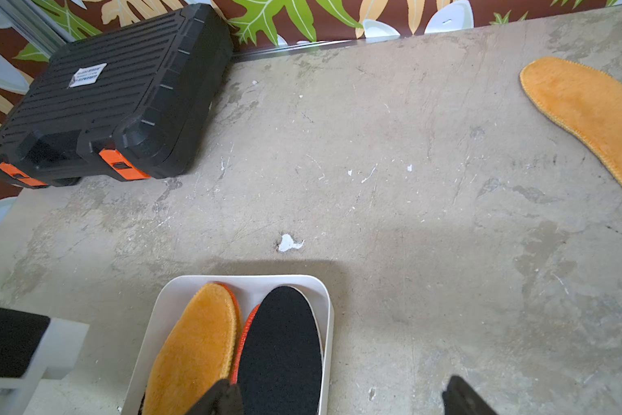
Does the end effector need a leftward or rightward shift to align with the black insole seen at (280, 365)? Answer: left
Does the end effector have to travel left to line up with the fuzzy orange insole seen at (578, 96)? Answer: no
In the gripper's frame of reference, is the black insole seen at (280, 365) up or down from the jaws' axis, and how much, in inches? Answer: down: 4.3
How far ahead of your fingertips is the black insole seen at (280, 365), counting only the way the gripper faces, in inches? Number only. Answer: 4.0
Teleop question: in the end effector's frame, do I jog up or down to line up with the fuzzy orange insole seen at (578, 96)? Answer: up
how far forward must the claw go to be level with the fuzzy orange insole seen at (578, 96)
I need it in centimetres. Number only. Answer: 26.5
